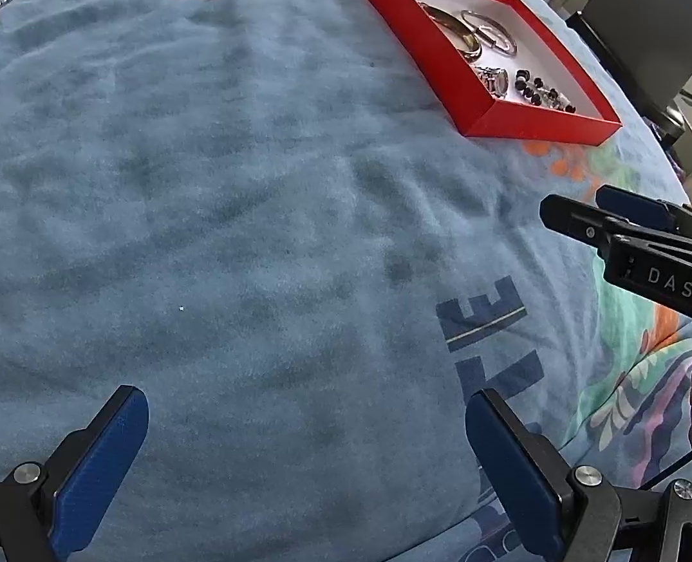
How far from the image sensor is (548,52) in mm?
339

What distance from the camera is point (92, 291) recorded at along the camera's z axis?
143mm

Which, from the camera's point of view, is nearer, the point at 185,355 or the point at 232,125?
the point at 185,355

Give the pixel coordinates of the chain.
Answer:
(8,0)

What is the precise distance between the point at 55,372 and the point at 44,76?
0.173m

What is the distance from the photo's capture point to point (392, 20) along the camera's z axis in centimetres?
26.2

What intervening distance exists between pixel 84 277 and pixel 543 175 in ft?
0.955

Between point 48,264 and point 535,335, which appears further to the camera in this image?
point 535,335

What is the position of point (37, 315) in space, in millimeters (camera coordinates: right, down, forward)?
(-129, 15, 130)

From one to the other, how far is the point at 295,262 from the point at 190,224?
5.1 cm

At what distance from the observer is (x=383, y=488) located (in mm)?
158

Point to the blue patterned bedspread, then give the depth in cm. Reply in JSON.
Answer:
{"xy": [233, 224], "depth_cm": 17.3}

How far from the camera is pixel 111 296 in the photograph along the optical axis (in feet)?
0.477

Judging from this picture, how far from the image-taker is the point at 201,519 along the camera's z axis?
12.7 cm

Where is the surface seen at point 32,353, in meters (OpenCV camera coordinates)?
(-0.128, 0.031, 0.125)

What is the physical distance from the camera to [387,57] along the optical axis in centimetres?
24.0

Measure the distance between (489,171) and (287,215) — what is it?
0.137 meters

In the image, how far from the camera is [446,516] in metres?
0.170

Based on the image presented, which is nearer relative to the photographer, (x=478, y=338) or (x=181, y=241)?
(x=181, y=241)
